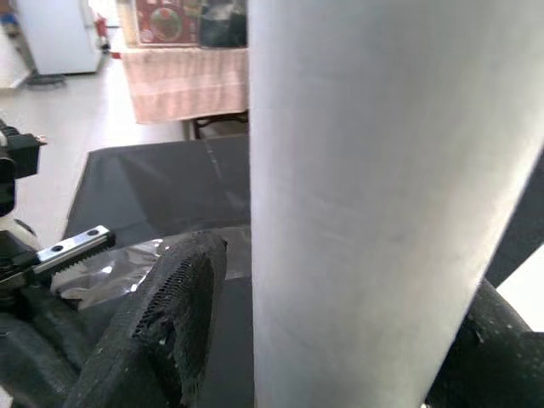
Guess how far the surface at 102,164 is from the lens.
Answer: around 456 mm
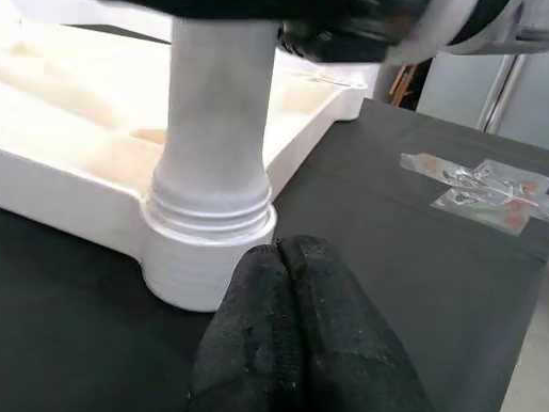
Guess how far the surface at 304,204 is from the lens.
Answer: around 331 mm
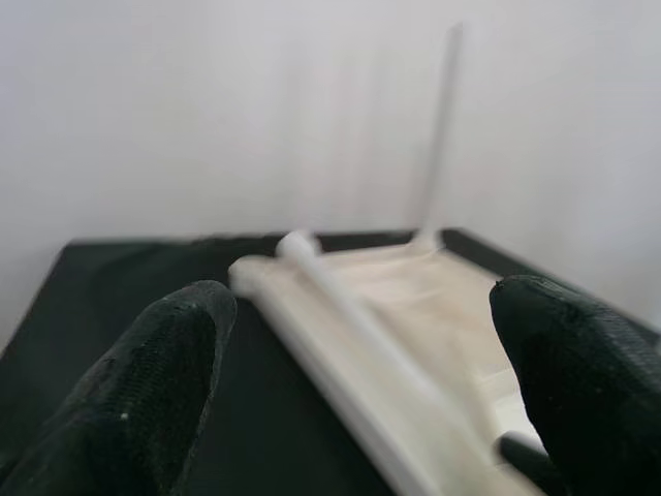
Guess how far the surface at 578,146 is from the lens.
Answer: around 848 mm
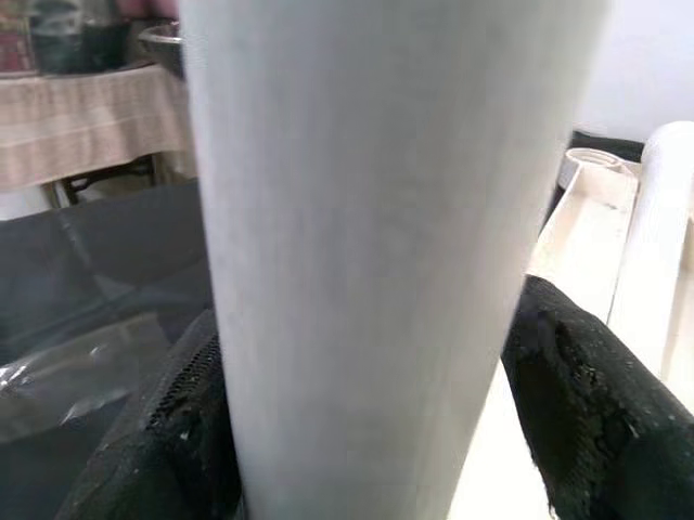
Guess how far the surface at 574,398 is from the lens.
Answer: around 65 mm
